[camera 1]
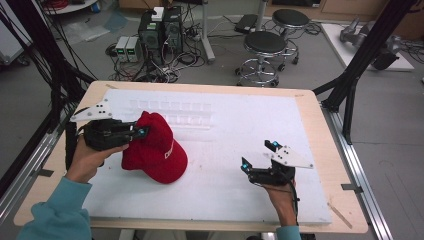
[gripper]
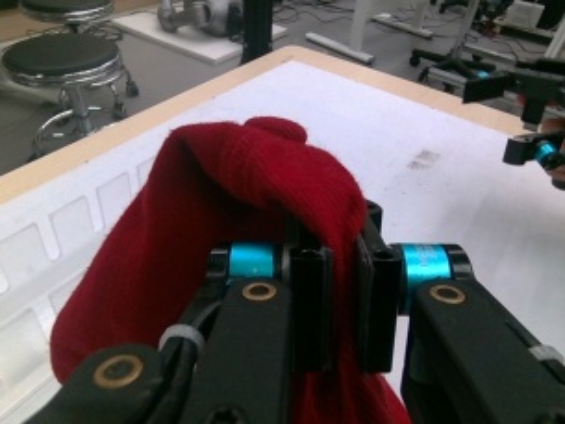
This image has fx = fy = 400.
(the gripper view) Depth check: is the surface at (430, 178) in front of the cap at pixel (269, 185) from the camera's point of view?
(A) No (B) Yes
A
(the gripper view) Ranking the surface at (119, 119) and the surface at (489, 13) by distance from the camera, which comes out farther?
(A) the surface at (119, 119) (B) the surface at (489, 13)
B
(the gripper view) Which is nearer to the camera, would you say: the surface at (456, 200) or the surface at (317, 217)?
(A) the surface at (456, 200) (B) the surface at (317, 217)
B
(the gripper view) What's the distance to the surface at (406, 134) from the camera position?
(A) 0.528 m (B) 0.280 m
A
